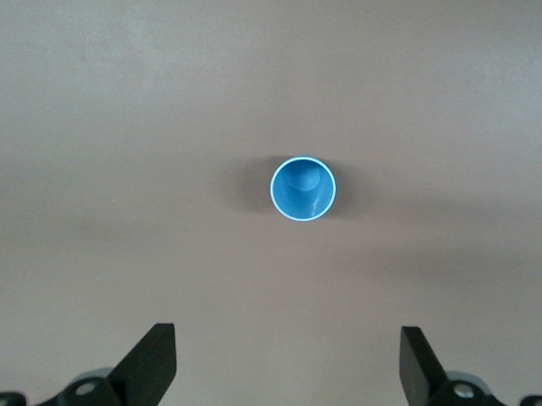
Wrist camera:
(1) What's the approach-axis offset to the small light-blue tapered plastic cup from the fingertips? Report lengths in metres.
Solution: 0.405 m.
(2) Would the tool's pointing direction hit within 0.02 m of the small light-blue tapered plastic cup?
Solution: No.
